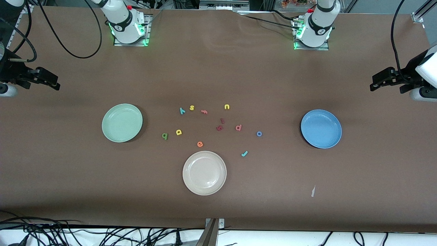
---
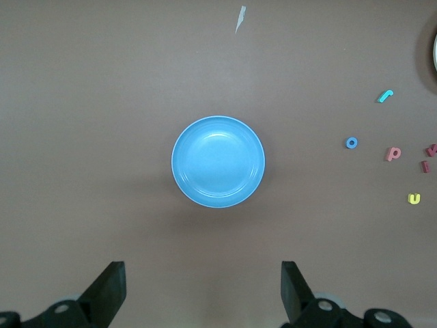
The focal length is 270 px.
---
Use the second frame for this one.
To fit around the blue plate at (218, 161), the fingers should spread 19.8 cm.
